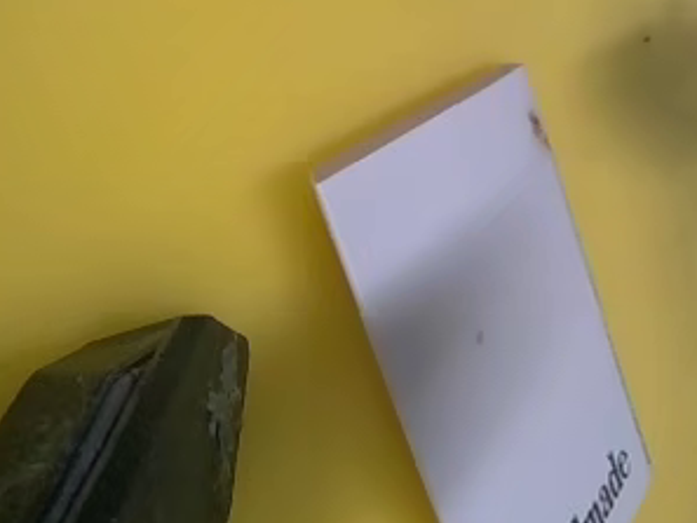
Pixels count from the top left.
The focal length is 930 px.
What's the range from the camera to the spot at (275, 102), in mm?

Depth: 121 millimeters.

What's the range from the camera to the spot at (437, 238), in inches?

The camera is 5.2 inches from the spot at (437, 238).

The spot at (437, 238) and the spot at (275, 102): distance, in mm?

Just about 31 millimeters.

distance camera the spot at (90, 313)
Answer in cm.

About 9.7 centimeters.

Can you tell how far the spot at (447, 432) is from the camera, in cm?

I'd estimate 12.8 centimeters.

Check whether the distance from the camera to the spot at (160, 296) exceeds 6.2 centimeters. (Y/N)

Y

